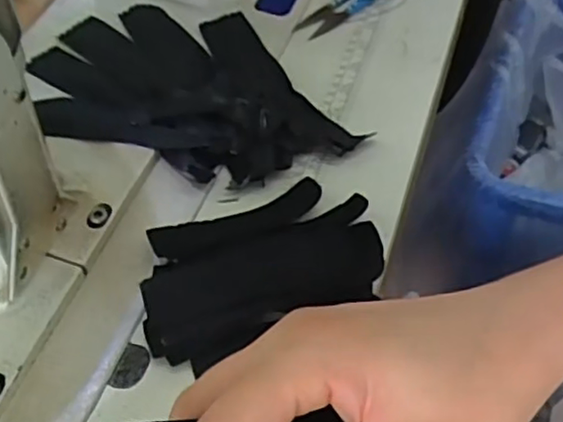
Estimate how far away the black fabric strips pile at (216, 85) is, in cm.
41.9
